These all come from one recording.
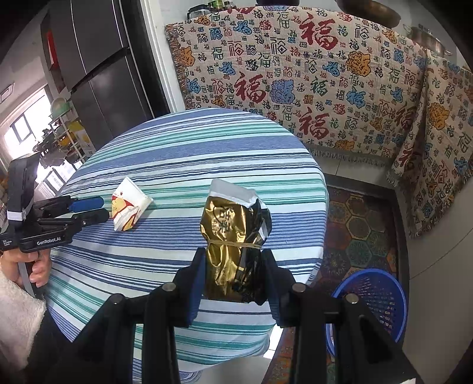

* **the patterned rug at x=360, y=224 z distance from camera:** 64.8 cm
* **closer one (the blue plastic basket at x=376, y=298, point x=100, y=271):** point x=100, y=271
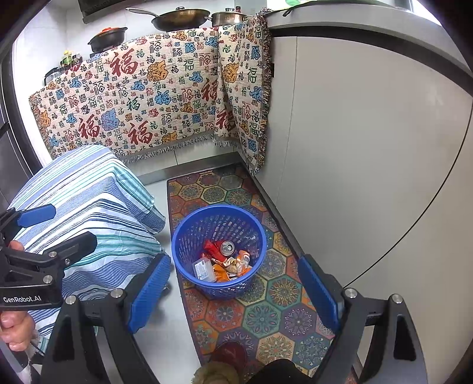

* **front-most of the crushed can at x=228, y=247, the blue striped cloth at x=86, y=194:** the blue striped cloth
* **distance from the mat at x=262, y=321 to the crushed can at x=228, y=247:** 28.4 cm
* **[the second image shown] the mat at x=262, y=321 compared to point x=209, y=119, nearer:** the mat at x=262, y=321
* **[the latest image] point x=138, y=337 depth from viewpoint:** 42.2 cm
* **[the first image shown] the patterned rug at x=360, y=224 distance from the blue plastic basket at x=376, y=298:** 37.9 cm
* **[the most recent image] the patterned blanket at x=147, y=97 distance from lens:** 60.3 cm
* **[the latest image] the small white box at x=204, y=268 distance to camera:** 54.7 cm
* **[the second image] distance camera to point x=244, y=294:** 55.5 cm
